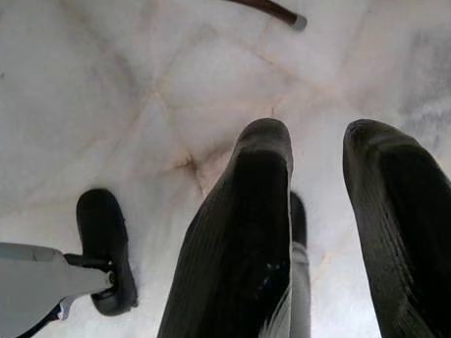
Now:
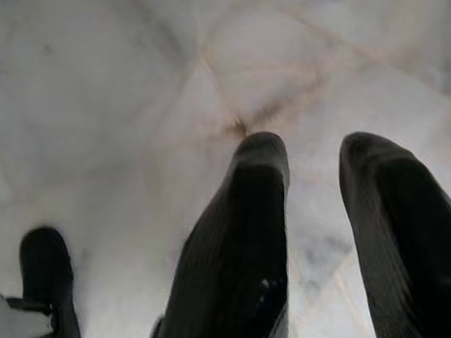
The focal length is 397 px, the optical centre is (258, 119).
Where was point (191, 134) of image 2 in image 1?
[140, 170]
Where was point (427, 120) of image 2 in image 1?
hidden
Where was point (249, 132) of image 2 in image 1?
[199, 170]
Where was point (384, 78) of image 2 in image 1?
[341, 118]
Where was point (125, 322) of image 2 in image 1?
out of view
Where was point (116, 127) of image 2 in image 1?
[65, 160]
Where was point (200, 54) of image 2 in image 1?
[154, 88]
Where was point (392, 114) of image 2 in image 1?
hidden
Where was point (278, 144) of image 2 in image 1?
on the gripper
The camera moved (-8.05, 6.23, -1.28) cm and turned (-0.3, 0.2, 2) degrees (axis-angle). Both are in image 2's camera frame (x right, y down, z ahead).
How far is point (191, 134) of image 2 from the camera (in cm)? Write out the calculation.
Same point in image 1: (140, 170)
Lens distortion: small
Corrected for the turn = (140, 170) rotated by (0.3, -0.2, -2) degrees = (140, 172)
Disparity in x = 140 − 191 = -51 px
Pixels from centre = 140 − 258 = -118 px
Depth = (focal length × move right − pixels from centre × move ahead) / disparity = (397 × (-8.05) − (-118) × (-1.28)) / (-51) = (-3195.85 − 151.04) / (-51) = -3346.89 / (-51) = 65.6 cm
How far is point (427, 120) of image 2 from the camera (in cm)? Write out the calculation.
Same point in image 1: hidden, so can't triangulate
Estimated depth ≈ 67.1 cm
